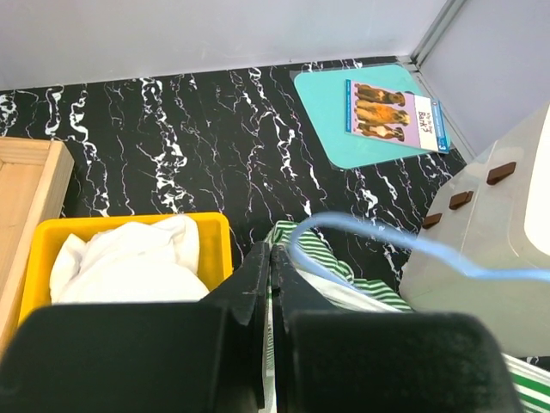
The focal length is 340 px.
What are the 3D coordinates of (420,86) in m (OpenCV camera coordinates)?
(0.355, -0.302, 0.816)

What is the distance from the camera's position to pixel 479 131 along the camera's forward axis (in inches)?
30.41

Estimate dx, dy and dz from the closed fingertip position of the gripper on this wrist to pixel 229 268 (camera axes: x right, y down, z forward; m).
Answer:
(-0.061, 0.060, 0.300)

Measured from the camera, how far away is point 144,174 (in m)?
0.557

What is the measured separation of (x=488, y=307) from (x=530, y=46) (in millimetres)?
531

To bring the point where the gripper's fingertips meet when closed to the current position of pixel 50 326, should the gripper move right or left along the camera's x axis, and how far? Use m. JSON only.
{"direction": "left", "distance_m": 0.021}

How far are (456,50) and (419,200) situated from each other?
408 millimetres

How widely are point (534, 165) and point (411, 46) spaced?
598mm

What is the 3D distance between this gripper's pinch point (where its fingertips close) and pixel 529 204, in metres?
0.335

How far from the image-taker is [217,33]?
24.69 inches

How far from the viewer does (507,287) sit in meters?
0.383

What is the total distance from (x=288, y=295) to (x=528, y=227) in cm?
35.1

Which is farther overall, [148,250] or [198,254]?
[198,254]

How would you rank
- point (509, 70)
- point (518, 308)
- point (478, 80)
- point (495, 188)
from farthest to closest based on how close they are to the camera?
point (478, 80), point (509, 70), point (495, 188), point (518, 308)

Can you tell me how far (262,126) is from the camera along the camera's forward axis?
649 mm

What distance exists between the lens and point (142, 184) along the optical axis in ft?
1.799

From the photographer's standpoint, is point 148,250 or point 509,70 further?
point 509,70

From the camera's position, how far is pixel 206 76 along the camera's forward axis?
0.682 m

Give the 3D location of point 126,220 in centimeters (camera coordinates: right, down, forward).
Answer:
(-20.2, 1.5, 45.2)

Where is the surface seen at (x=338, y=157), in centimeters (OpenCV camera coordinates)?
(12.0, -10.0, 65.0)

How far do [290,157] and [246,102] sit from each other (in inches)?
5.94

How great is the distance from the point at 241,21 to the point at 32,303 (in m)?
0.561

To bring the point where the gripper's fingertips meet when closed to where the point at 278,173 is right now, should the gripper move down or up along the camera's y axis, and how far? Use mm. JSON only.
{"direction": "up", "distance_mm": 85}

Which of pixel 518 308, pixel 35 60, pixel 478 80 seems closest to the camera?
pixel 518 308

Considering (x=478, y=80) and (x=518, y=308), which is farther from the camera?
(x=478, y=80)

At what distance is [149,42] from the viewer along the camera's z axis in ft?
1.950

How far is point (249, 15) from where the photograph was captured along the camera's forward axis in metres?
0.615
